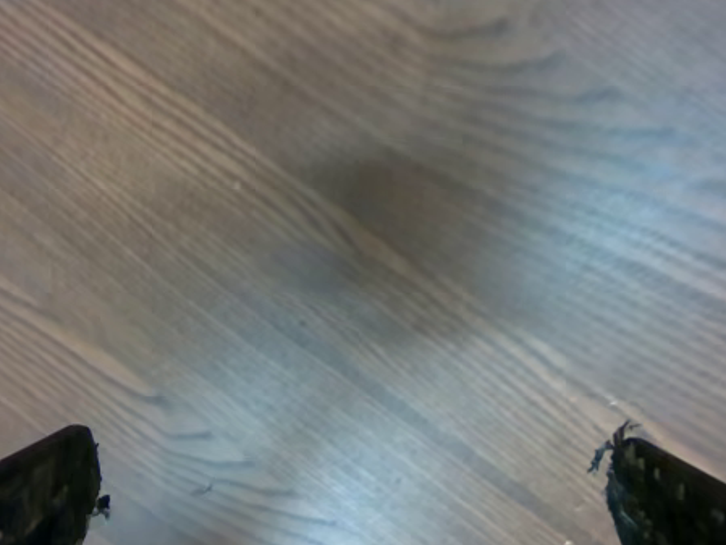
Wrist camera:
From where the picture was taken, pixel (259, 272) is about 299 mm away.
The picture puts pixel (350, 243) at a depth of 286 mm.
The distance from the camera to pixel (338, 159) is 279 mm.
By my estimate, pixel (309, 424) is 312 mm from the camera.
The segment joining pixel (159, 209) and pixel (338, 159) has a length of 110 mm.
